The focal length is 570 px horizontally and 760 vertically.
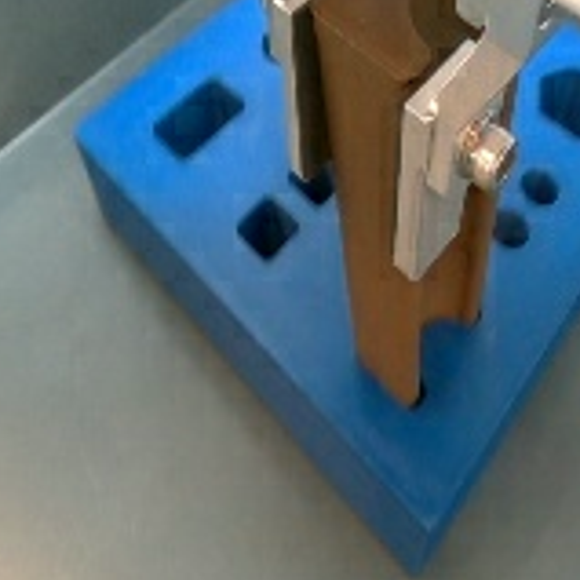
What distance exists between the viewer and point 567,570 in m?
0.230

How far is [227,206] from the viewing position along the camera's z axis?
270mm

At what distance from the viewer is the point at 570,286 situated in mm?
233

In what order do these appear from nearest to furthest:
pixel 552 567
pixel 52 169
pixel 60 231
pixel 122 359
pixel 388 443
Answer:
1. pixel 388 443
2. pixel 552 567
3. pixel 122 359
4. pixel 60 231
5. pixel 52 169

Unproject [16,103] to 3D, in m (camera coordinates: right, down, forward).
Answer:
(-0.169, -0.087, 0.370)

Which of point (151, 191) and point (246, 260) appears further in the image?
point (151, 191)

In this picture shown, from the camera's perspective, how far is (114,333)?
30.2 cm

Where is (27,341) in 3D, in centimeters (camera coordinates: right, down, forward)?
(-13.5, 2.0, 30.4)

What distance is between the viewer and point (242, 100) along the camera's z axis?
0.303 metres

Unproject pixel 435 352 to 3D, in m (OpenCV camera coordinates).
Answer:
(0.059, 0.019, 0.226)

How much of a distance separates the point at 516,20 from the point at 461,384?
0.143m

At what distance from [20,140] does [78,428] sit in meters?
0.169

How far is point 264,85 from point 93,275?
121 millimetres

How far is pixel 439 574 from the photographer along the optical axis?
23.5cm

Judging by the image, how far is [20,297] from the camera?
317mm

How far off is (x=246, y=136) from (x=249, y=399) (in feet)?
0.321

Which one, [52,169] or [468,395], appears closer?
[468,395]

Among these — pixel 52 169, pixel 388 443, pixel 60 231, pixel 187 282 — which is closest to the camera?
pixel 388 443

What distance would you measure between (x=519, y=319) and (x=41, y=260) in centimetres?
25.3

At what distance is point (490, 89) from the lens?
10.5 cm

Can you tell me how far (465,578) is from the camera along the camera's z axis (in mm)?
233

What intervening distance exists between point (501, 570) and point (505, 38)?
7.48 inches

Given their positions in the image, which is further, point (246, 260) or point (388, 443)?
point (246, 260)
